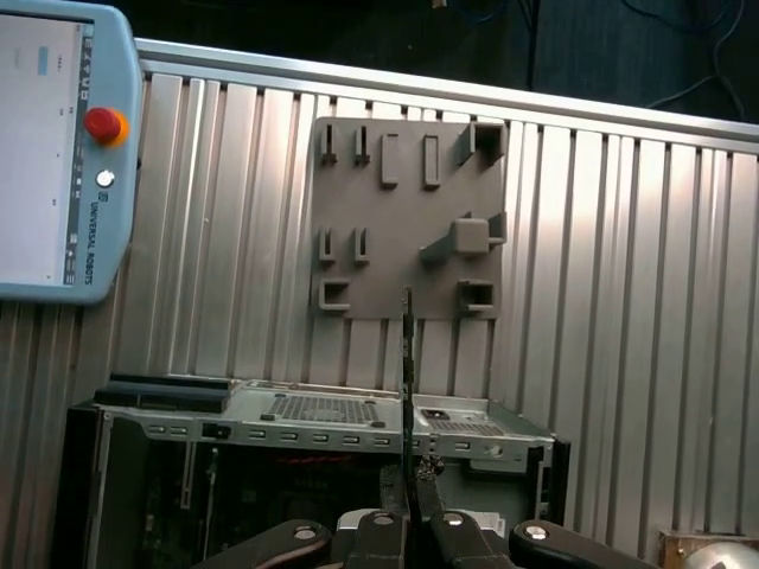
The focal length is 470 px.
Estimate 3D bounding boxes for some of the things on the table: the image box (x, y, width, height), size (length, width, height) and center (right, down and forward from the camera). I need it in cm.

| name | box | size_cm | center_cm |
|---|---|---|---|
| gray plastic fixture plate | [311, 117, 197, 202] | [21.5, 20.3, 14.5] | [3.9, -7.4, 44.7] |

